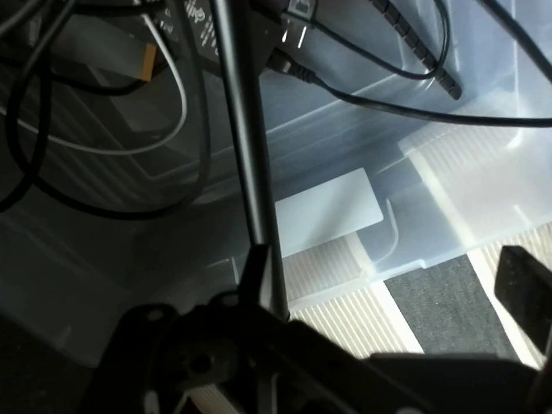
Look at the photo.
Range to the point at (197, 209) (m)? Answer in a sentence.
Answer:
The distance from the camera to the point at (197, 209) comes out to 0.381m.
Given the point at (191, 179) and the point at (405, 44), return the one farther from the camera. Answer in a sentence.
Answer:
Ranking the point at (191, 179) and the point at (405, 44) by depth, the farther comes out as the point at (191, 179).
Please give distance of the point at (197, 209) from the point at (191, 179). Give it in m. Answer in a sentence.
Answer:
The Euclidean distance from the point at (197, 209) to the point at (191, 179) measures 0.027m.
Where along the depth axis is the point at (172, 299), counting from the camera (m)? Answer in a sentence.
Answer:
The point at (172, 299) has a depth from the camera of 0.336m.
